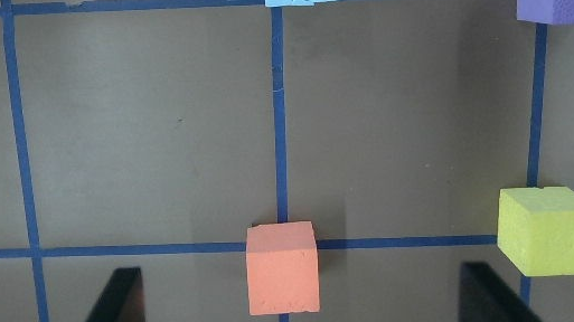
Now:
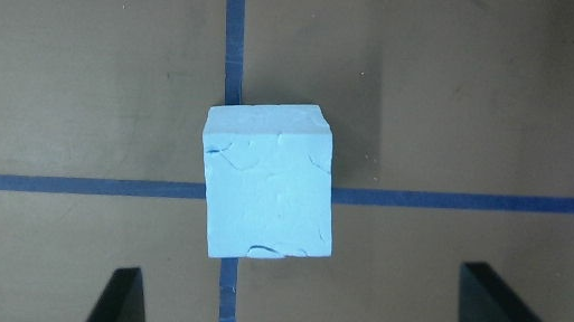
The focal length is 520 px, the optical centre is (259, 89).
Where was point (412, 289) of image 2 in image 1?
[400, 57]
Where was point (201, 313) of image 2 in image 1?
[261, 88]
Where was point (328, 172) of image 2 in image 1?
out of view
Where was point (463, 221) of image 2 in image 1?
[429, 5]
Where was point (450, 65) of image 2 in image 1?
out of view
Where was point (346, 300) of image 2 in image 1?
[356, 69]
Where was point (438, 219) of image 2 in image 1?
[412, 5]
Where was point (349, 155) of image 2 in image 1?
out of view
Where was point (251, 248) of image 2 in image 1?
out of view
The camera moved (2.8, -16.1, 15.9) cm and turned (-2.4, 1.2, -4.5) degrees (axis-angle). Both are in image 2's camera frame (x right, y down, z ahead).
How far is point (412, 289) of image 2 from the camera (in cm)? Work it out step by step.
Same point in image 1: (400, 57)
Lens distortion: small
With the camera's turn undone = (400, 57) rotated by (2.4, -1.2, 4.5) degrees = (392, 46)
Shift in y = 46 - 289 = -243 px
Pixels from centre = 46 - 89 = -43 px
Depth = (focal length * move down - pixels from centre * move ahead) / shift = (520 * (-16.1) - (-43) * 15.9) / (-243) = (-8372 - (-683.7)) / (-243) = -7688.3 / (-243) = 31.6 cm
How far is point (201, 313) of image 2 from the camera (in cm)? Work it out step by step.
Same point in image 1: (261, 88)
Lens distortion: small
With the camera's turn undone = (261, 88) rotated by (2.4, -1.2, 4.5) degrees = (251, 66)
Shift in y = 66 - 313 = -247 px
Pixels from centre = 66 - 89 = -23 px
Depth = (focal length * move down - pixels from centre * move ahead) / shift = (520 * (-16.1) - (-23) * 15.9) / (-247) = (-8372 - (-365.7)) / (-247) = -8006.3 / (-247) = 32.4 cm
